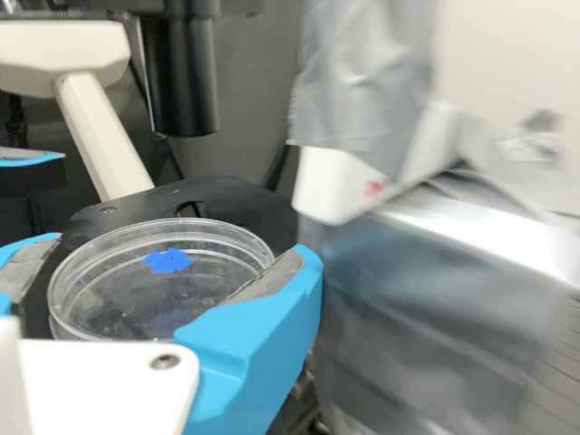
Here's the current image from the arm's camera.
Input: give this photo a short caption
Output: round clear dish held by blue gripper fingers
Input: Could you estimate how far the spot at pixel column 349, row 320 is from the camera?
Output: around 171mm
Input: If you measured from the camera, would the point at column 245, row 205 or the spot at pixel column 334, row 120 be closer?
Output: the spot at pixel column 334, row 120
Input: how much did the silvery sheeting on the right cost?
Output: i can't tell what it cost from a photo.
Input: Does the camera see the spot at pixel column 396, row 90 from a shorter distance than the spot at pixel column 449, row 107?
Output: yes
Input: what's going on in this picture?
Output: a gripper with blue fingers is around a clear round dish with a small blue piece in it, with black and white equipment behind and a blurry silvery covering on the right.
